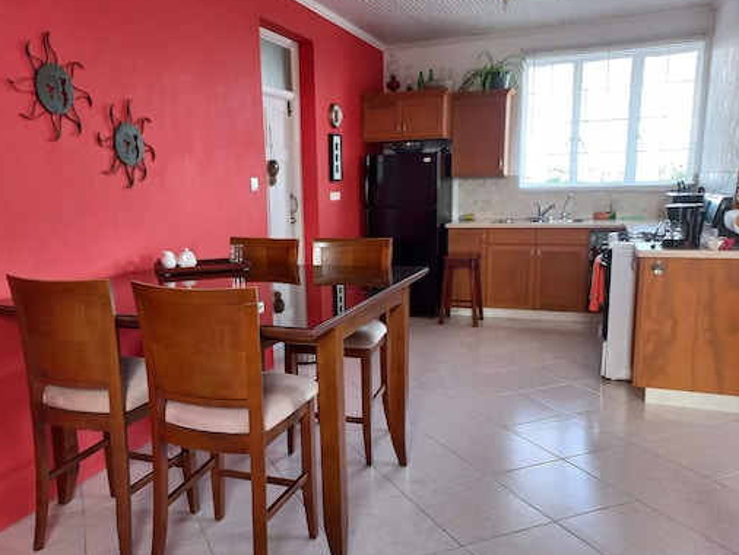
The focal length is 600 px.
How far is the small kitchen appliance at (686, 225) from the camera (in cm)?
333.4
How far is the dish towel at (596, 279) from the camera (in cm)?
410.2
